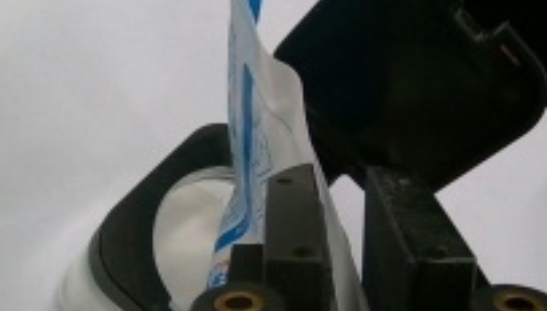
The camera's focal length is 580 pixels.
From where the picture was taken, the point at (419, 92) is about 18.4 centimetres away.
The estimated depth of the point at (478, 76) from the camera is 17.5 centimetres.
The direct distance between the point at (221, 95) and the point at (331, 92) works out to 12.5 centimetres.
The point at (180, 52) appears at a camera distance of 31.2 centimetres.
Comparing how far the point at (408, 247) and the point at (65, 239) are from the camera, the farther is the point at (65, 239).
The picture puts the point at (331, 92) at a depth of 19.8 centimetres.
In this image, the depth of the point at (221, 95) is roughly 31.3 centimetres.
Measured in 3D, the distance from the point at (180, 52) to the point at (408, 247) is 24.9 centimetres.
